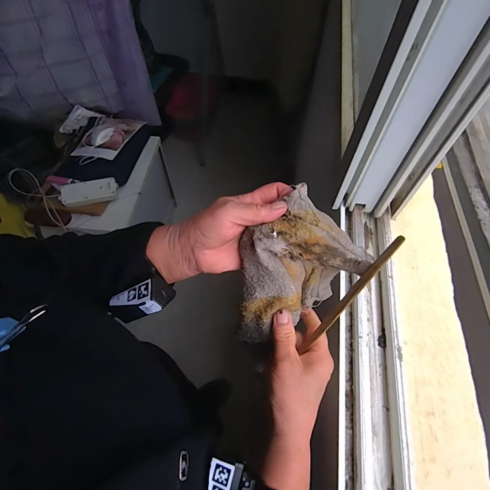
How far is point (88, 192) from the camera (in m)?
1.015
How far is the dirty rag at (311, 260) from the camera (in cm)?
32.4
